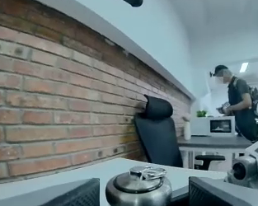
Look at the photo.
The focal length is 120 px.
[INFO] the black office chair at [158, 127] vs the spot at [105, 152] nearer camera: The spot at [105, 152].
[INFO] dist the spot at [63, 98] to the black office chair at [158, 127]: 64.0 cm.
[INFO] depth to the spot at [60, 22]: 52.9 cm.
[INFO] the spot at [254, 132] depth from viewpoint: 100.4 cm.
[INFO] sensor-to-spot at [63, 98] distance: 51.6 cm.
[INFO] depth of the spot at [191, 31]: 247.5 cm.
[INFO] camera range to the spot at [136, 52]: 84.6 cm.
